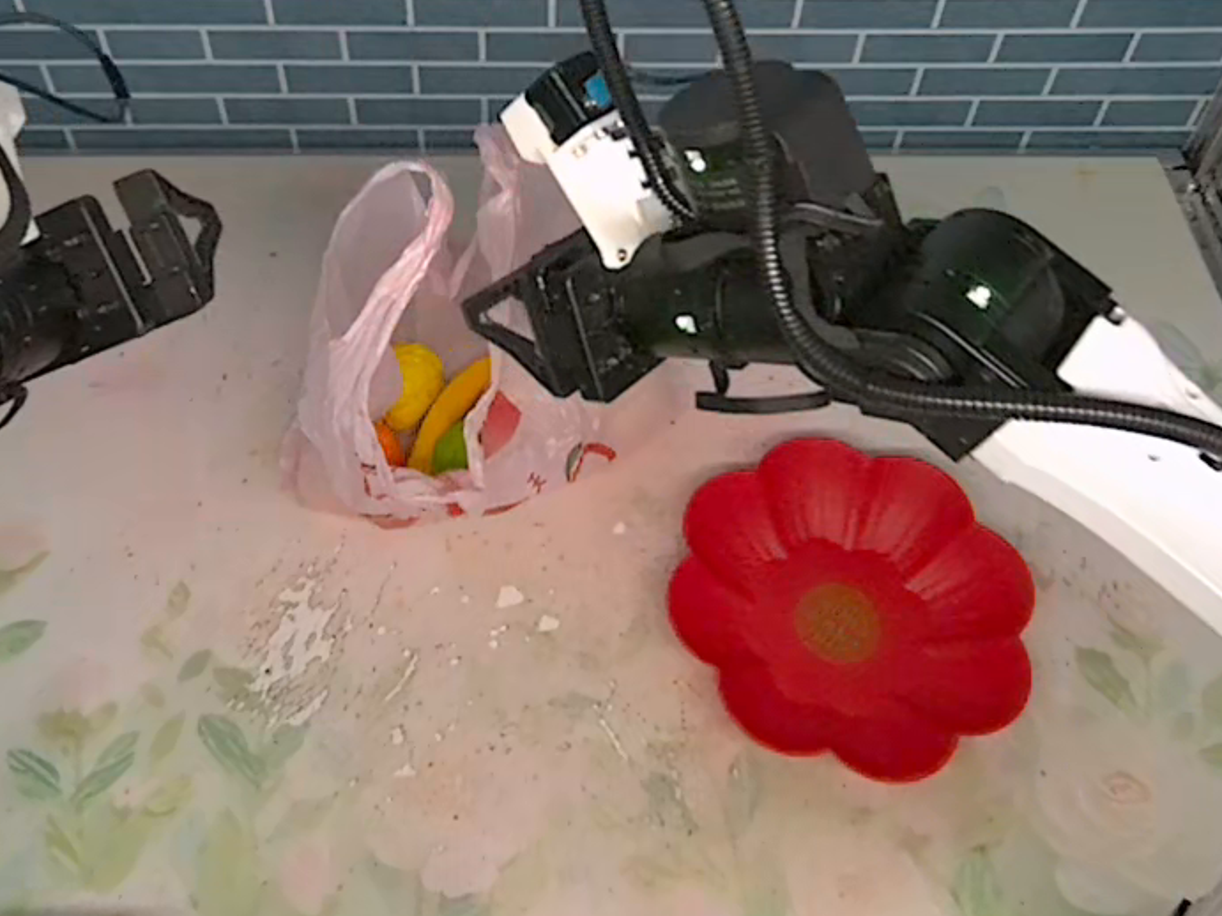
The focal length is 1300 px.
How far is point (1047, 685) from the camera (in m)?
0.910
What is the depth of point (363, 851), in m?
0.841
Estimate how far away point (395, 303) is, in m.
0.700
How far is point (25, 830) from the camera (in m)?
0.851
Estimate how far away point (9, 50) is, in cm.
117.6
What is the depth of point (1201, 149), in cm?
126.1
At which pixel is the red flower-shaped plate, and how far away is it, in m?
(853, 607), 0.947 m
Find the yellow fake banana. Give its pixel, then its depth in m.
(420, 402), 1.011 m
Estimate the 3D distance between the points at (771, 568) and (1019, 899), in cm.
26.2
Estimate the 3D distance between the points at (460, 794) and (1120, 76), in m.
0.864
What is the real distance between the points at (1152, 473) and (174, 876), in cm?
66.4
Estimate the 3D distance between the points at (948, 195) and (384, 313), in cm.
69.6
